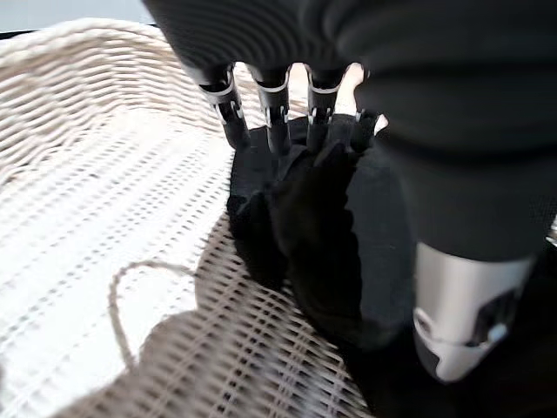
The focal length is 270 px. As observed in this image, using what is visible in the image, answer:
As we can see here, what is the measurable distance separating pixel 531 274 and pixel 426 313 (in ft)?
0.379

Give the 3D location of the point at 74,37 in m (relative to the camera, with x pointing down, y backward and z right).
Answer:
(-0.137, -0.200, -0.153)

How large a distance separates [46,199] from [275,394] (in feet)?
0.665

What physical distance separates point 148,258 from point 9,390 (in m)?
0.089

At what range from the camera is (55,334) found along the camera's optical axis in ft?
0.482

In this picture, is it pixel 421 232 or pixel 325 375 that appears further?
pixel 325 375

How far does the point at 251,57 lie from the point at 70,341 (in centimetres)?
16.6

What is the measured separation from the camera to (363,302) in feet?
0.503

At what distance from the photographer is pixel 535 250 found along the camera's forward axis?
0.060 metres

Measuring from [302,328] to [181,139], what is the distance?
0.647 ft

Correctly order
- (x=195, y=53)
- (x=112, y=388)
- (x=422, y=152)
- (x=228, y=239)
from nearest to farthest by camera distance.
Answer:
(x=422, y=152) < (x=195, y=53) < (x=112, y=388) < (x=228, y=239)

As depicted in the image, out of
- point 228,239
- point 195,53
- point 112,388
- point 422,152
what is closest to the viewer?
point 422,152

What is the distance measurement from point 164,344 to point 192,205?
10.2cm

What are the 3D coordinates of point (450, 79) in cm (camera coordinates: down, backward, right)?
(-2.5, -4.7, 2.8)

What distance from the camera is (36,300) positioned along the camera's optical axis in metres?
0.156

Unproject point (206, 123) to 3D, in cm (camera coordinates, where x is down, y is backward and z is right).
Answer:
(-9.6, -26.0, -7.3)

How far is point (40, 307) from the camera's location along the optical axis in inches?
6.07

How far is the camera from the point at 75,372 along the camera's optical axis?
0.454ft

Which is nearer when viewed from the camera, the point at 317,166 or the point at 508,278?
the point at 508,278

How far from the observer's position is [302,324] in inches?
6.54

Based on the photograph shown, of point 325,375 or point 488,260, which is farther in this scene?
point 325,375

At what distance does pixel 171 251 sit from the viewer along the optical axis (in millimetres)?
189

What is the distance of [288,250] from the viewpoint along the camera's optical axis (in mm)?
173
